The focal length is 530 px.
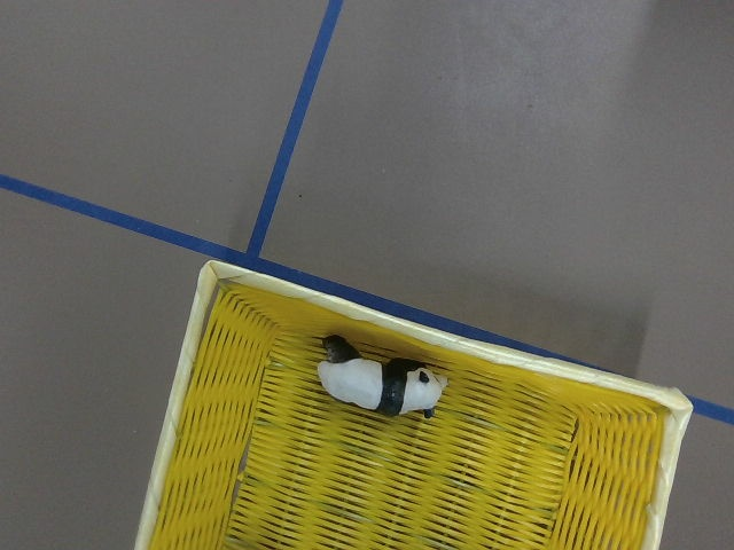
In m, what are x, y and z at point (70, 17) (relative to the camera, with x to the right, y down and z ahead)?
(-0.225, -0.194, 0.400)

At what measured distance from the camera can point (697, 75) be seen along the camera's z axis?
36.2cm

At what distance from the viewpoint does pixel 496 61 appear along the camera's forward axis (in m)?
0.374

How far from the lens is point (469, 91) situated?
37.5 cm

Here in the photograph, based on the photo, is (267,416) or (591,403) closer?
(591,403)

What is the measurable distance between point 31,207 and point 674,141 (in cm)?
47.0

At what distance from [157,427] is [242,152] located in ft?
0.697

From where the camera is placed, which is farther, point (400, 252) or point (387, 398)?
point (400, 252)

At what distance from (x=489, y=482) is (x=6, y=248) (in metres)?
0.396

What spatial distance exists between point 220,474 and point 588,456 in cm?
24.3

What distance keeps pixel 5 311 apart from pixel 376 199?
29.5 cm

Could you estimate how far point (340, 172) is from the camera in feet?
1.254

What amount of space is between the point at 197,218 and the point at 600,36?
314mm

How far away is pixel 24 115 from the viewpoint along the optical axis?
1.320 ft

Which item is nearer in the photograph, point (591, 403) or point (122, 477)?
point (591, 403)

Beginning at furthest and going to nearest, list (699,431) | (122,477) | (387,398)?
(122,477), (699,431), (387,398)

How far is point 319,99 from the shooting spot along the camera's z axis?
0.384 meters

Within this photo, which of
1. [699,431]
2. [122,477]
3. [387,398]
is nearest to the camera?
[387,398]

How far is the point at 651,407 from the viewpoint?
299 mm

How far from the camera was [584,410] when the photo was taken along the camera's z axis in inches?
13.38

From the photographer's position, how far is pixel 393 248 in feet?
1.241

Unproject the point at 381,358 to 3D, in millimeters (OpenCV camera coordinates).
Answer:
(10, 59, 368)

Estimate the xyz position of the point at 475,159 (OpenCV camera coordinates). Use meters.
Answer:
(0.076, -0.080, 0.375)
